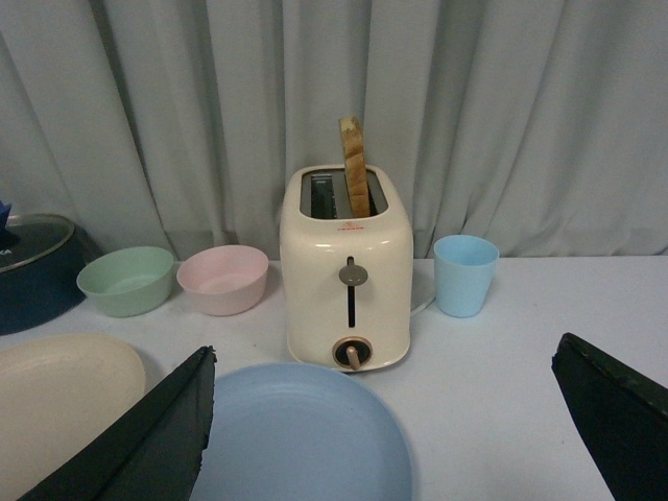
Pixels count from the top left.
Across, is the cream toaster at (347, 265) bigger than 7.5 centimeters? Answer yes or no.
Answer:
Yes.
What does the cream toaster at (347, 265) measure lengthwise?
Answer:
Around 19.4 centimeters.
Tell me how far into the scene the cream toaster at (347, 265) sits, measured from the camera.
Answer:
Around 35.4 centimeters.
What's the spatial distance between the cream-beige plate at (68, 385) and the cream toaster at (347, 265)?
Answer:
Around 32.1 centimeters.
